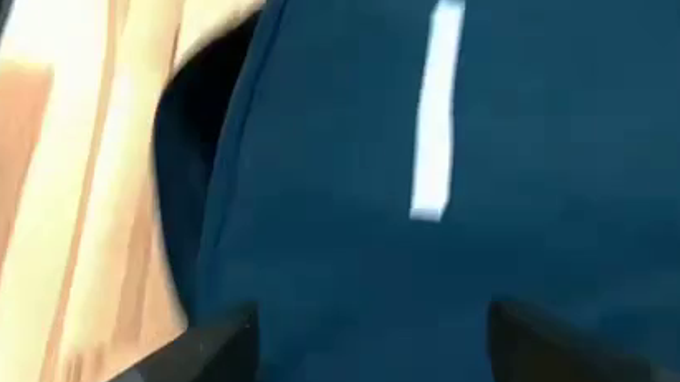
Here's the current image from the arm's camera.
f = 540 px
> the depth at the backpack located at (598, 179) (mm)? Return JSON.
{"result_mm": 212}
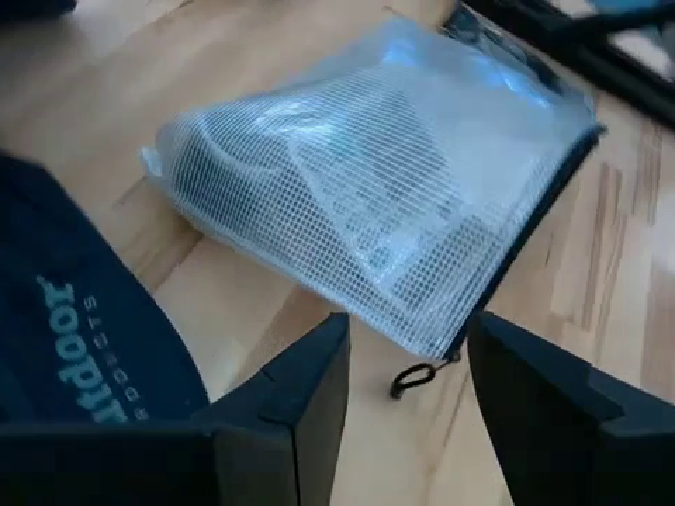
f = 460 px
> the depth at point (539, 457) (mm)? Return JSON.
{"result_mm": 70}
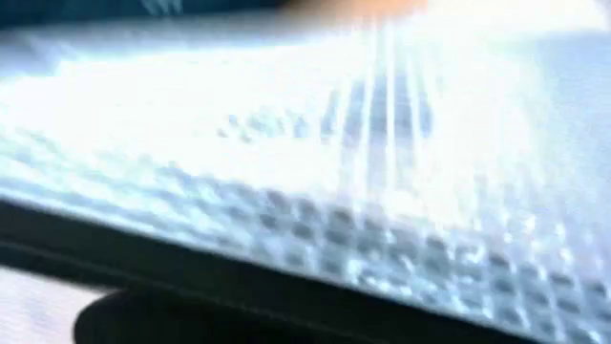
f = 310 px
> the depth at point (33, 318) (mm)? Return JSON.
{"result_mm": 208}
